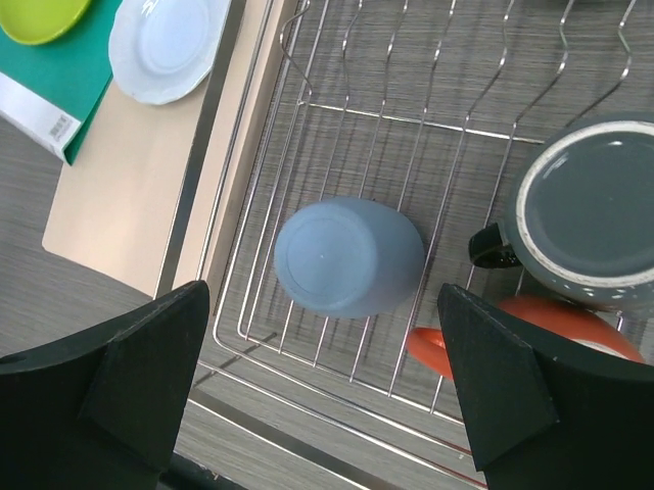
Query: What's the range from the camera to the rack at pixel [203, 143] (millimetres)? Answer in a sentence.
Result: In this image, the depth of the rack at pixel [203, 143] is roughly 247 mm.
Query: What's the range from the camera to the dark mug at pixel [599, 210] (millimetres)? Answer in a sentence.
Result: In this image, the depth of the dark mug at pixel [599, 210] is roughly 166 mm.
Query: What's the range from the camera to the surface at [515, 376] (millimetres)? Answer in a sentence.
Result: In this image, the depth of the surface at [515, 376] is roughly 87 mm.
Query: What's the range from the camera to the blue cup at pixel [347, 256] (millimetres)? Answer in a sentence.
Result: In this image, the depth of the blue cup at pixel [347, 256] is roughly 184 mm.
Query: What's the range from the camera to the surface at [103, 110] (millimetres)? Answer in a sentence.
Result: In this image, the depth of the surface at [103, 110] is roughly 416 mm.
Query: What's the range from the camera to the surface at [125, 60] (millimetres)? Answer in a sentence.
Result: In this image, the depth of the surface at [125, 60] is roughly 389 mm.
